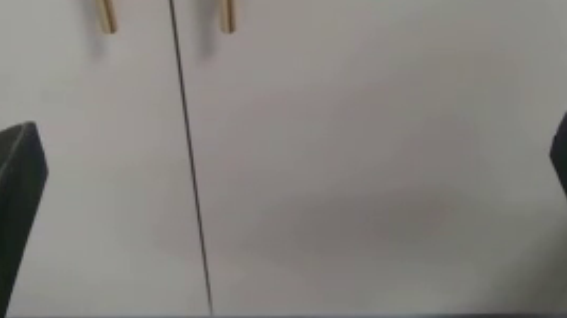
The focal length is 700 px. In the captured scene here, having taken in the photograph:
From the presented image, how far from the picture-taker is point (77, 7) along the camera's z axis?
46.8 cm

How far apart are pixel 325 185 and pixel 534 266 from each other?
0.902 ft

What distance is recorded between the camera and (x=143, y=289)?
2.469ft

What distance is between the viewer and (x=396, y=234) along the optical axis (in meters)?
0.69

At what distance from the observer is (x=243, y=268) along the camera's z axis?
72.9 cm

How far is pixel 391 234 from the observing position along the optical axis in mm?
692

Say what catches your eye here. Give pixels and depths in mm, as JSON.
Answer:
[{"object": "cabinet doors", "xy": [425, 34], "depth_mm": 502}]

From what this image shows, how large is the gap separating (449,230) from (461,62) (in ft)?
0.73

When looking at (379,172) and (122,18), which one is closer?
(122,18)

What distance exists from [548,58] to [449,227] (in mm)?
220

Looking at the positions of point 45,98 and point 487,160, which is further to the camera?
point 487,160

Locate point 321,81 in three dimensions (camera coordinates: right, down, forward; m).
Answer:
(0.028, -0.060, 0.533)

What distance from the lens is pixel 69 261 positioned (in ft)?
2.31

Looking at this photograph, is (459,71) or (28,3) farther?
(459,71)

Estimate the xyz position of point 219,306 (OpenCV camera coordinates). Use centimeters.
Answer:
(-7.5, 16.9, 78.8)

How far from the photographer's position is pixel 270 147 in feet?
1.93

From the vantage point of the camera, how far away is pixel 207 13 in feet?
1.57

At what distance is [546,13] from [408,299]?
399 mm
